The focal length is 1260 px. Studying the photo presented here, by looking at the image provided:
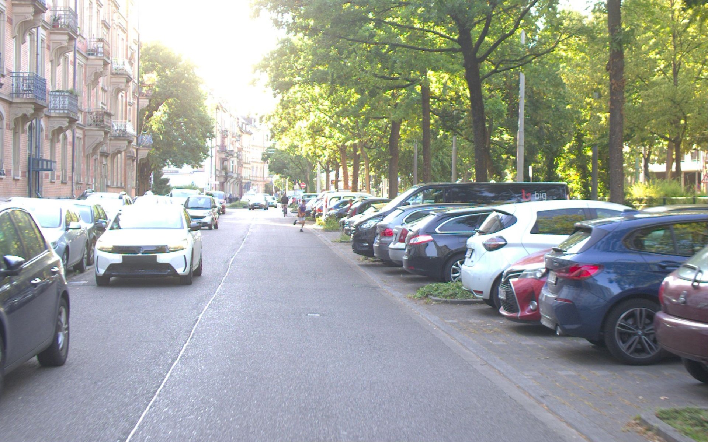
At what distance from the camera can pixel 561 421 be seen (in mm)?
9225

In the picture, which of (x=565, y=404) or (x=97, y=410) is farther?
(x=565, y=404)

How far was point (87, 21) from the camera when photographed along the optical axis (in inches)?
2215

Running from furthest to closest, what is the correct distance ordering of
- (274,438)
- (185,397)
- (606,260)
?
(606,260)
(185,397)
(274,438)

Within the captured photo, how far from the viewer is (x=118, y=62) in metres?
67.1

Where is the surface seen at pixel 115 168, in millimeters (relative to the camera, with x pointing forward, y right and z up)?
(72839, -13616, 2765)

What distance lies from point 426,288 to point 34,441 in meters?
15.5

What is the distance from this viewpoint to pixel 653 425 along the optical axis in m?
8.48

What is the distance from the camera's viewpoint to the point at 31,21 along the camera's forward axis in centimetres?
4658

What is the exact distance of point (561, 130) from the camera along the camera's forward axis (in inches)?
2625

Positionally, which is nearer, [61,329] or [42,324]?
[42,324]

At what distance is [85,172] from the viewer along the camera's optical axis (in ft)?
201

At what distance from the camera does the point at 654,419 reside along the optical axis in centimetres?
911

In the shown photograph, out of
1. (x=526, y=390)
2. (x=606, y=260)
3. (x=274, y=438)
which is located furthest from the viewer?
(x=606, y=260)

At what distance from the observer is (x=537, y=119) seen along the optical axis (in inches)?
2702

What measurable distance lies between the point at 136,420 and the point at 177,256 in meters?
13.4

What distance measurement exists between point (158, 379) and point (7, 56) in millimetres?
30038

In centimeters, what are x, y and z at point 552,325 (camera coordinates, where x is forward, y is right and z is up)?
(1276, 203, -109)

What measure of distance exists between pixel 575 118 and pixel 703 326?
53.6 meters

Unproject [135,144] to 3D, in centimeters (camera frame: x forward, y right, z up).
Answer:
(7451, -1276, 423)

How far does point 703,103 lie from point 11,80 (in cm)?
2582

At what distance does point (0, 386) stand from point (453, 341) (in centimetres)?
678

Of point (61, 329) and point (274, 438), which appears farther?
point (61, 329)
